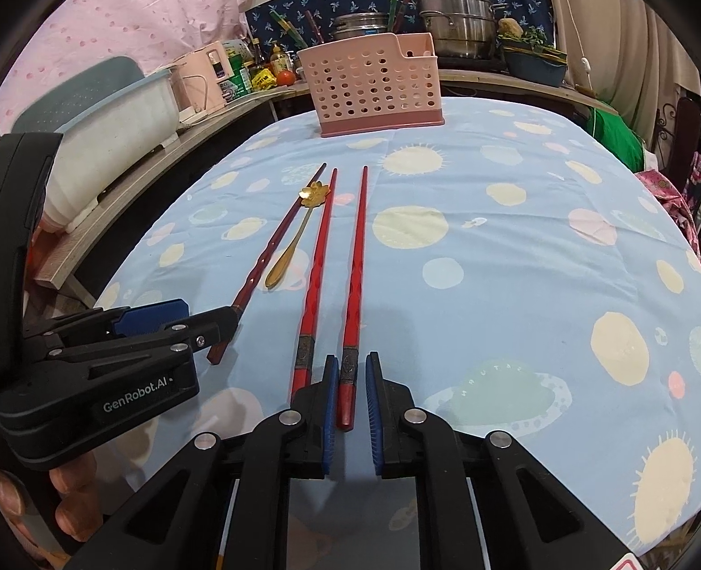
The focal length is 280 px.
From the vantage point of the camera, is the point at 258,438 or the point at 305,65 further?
the point at 305,65

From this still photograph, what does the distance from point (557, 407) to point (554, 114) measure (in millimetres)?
594

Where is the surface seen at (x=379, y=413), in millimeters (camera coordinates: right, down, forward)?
(9, 40, 80)

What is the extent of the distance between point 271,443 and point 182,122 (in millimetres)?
781

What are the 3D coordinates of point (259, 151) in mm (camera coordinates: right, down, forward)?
(-152, -224, 406)

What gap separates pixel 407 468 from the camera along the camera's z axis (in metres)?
0.062

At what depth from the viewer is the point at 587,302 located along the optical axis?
11.7 cm

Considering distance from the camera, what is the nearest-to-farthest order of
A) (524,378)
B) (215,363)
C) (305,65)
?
1. (524,378)
2. (215,363)
3. (305,65)

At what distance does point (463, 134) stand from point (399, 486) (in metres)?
0.360

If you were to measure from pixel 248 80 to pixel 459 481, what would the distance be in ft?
3.810

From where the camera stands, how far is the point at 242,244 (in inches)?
8.73

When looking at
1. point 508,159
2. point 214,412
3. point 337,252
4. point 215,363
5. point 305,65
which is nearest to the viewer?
point 214,412

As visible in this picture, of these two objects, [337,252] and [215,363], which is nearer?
[215,363]

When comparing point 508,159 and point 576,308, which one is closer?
point 576,308

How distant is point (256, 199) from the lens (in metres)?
0.273

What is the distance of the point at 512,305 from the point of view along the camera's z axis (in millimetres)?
131

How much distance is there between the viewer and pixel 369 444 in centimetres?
10.3

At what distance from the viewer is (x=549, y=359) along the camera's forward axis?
0.347 feet

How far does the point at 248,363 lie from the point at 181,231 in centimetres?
22.0

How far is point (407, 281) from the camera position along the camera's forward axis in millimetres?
158

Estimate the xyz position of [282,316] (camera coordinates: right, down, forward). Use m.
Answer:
(-0.040, 0.019, 0.159)

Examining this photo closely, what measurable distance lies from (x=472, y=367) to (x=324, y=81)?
38.6cm

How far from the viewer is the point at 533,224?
0.546ft
